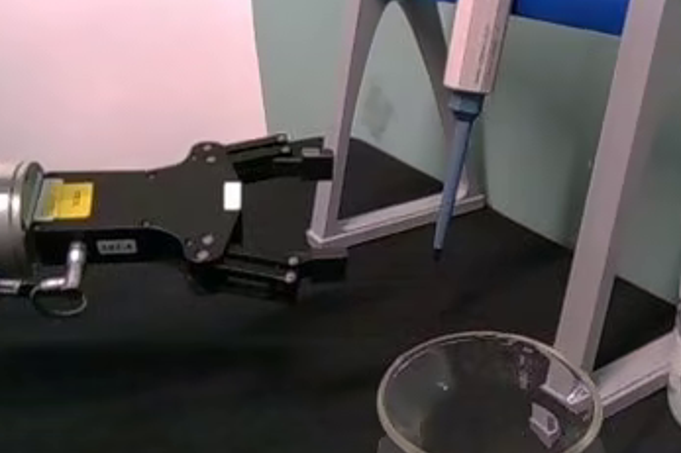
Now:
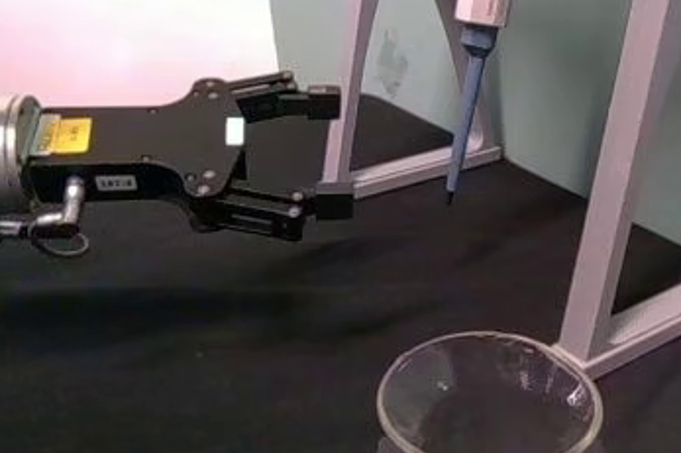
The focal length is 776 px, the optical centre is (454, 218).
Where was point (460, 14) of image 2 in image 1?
[448, 80]
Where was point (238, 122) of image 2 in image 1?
[235, 187]
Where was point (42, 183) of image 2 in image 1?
[45, 247]
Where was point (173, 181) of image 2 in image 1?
[173, 246]
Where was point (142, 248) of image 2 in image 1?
[134, 297]
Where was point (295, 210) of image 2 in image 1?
[291, 275]
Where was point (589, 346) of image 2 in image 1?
hidden
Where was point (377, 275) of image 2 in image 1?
[366, 327]
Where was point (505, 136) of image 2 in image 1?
[488, 185]
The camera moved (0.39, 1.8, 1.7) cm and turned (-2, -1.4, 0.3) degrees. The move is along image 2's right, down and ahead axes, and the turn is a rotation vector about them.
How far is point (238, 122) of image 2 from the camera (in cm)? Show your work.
Same point in image 1: (235, 187)
Lens distortion: small
Without the rotation = (235, 187) rotated by (2, 1.4, -0.3) degrees = (255, 161)
Shift in y = 161 - 122 = 39 px
Pixels from centre = 161 - 218 = -57 px
Depth = (focal length * move down - pixels from centre * move ahead) / shift = (776 * 1.8 - (-57) * 1.7) / 39 = (1396.8 - (-96.9)) / 39 = 1493.7 / 39 = 38.3 cm
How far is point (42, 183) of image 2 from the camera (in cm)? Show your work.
Same point in image 1: (45, 247)
Lens distortion: small
Without the rotation = (45, 247) rotated by (2, 1.4, -0.3) degrees = (69, 222)
Shift in y = 222 - 183 = 39 px
Pixels from centre = 222 - 218 = 4 px
Depth = (focal length * move down - pixels from centre * move ahead) / shift = (776 * 1.8 - 4 * 1.7) / 39 = (1396.8 - 6.8) / 39 = 1390 / 39 = 35.6 cm
